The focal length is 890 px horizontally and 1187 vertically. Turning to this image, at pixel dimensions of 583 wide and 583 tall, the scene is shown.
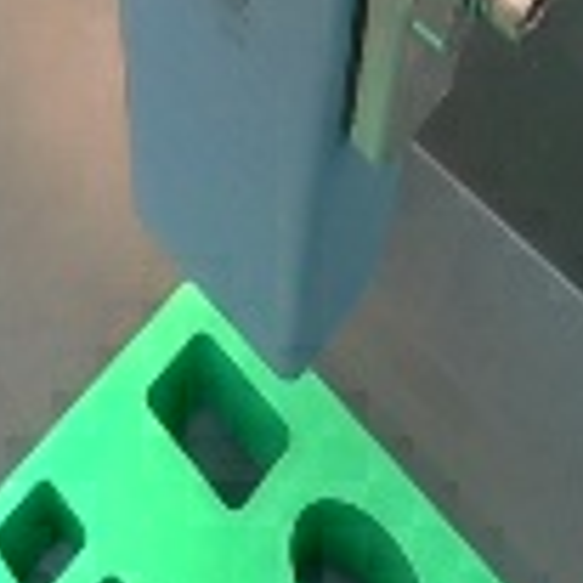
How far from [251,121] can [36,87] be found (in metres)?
0.364

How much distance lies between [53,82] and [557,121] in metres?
0.265

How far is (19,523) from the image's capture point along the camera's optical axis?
0.343 m

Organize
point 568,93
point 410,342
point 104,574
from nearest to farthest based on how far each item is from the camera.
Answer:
point 104,574, point 568,93, point 410,342

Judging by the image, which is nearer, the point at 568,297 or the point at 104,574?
the point at 104,574

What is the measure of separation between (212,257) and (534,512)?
0.267 metres

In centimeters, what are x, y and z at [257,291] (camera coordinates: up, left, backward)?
(0.0, 0.7, -17.2)

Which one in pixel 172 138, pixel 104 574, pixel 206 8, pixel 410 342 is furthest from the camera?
pixel 410 342

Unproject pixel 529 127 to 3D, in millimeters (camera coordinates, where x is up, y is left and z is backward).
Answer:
(59, -112, -424)

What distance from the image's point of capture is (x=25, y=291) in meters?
0.426

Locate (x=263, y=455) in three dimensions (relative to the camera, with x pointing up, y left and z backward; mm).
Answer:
(-53, 13, -391)

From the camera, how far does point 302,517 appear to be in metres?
0.348

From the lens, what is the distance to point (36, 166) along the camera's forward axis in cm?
45.6

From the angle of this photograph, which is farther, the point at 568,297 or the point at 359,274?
the point at 568,297

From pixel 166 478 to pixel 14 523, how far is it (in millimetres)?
60

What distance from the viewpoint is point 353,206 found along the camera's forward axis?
160 mm

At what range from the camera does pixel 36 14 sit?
1.634 feet

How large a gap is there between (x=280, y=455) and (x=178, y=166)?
21.8 centimetres

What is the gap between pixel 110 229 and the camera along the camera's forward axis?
0.444 meters

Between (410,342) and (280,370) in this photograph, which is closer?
(280,370)

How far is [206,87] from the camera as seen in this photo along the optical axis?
14.9 centimetres

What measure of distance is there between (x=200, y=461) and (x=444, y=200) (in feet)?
0.543

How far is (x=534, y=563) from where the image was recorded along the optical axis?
0.395m
